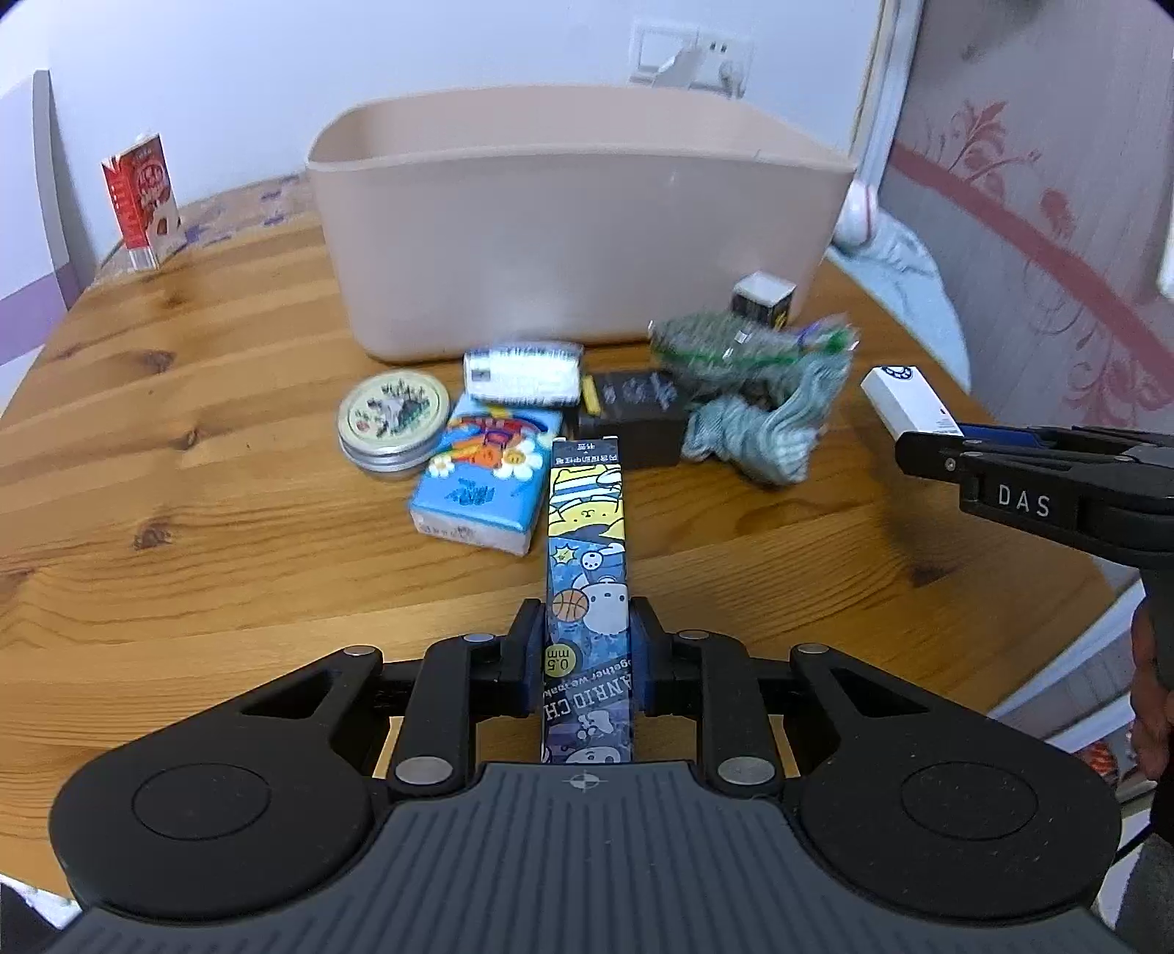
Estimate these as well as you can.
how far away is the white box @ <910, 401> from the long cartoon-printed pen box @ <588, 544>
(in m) About 0.168 m.
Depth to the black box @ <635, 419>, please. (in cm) About 22.3 cm.
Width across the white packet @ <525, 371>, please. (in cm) About 2.6 cm.
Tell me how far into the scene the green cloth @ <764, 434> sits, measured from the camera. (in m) About 0.210 m.
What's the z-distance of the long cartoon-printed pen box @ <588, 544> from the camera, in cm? About 16.1 cm.
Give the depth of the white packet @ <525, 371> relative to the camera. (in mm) About 217 mm.
